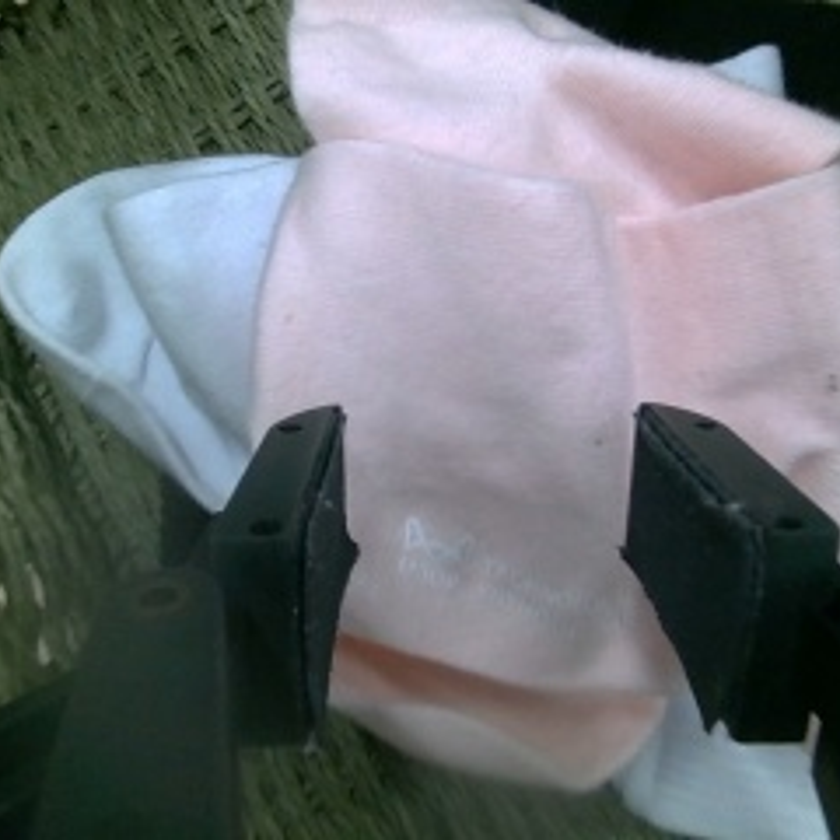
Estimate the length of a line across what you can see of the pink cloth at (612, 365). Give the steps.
Real size ~ 11.8 cm
Edges: (593, 787), (627, 53)
Apparent size = sqrt((627 - 593)**2 + (787 - 53)**2) = 735 px
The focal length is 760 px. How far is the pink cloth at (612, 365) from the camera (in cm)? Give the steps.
Depth = focal length * real size / apparent size = 760 * 11.8 / 735 = 12.2 cm
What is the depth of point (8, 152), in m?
0.198
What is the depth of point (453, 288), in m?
0.114
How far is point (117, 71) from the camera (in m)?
0.198
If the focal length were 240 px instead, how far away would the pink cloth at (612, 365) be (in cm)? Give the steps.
Depth = focal length * real size / apparent size = 240 * 11.8 / 735 = 3.9 cm
